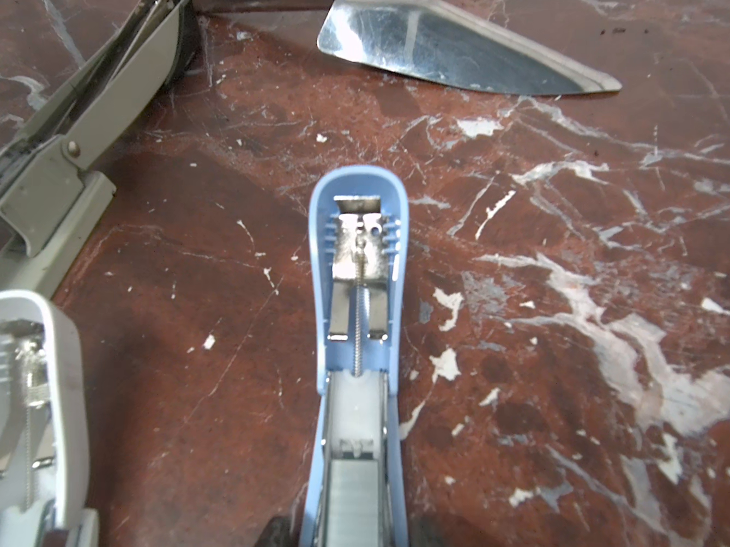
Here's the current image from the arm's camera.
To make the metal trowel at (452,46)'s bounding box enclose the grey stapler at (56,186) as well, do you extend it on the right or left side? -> left
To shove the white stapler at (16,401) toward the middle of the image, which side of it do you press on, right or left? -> left
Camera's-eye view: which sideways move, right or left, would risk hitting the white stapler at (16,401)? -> left
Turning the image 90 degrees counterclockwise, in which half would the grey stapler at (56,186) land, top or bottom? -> bottom
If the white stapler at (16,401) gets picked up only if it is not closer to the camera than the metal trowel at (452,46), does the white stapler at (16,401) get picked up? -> no
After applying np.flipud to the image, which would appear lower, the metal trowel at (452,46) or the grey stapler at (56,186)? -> the metal trowel
